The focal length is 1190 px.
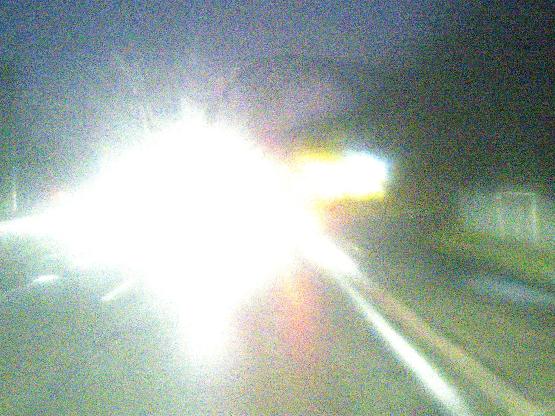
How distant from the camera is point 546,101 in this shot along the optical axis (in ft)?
121

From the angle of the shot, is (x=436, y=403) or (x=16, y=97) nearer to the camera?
(x=436, y=403)

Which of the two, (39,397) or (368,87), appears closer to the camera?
(39,397)

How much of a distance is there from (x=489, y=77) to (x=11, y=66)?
55.4 feet

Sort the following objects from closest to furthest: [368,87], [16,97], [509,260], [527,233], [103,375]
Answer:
[103,375]
[509,260]
[527,233]
[16,97]
[368,87]

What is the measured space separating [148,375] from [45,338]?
3.00 meters

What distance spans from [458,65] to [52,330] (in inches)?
813

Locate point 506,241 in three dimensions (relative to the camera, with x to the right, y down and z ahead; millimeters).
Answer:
(5087, 742, 26507)

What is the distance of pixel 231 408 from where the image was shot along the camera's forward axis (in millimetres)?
8178

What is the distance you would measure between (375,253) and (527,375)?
54.2 meters

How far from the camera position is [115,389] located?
9.16m

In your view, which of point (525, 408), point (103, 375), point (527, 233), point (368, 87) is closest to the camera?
point (525, 408)

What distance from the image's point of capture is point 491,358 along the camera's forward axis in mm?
9861

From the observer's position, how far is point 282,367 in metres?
10.4

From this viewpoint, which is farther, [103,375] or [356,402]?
[103,375]

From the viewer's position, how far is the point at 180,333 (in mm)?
13019

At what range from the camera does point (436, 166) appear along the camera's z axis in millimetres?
62931

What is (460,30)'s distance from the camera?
112ft

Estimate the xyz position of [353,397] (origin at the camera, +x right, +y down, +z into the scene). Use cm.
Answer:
(57, 141, 893)

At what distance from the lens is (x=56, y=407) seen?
8315 mm

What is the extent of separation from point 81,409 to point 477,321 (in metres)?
5.20

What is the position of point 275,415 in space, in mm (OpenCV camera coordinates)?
(-11, 1397, 8044)

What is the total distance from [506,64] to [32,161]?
17.2 meters
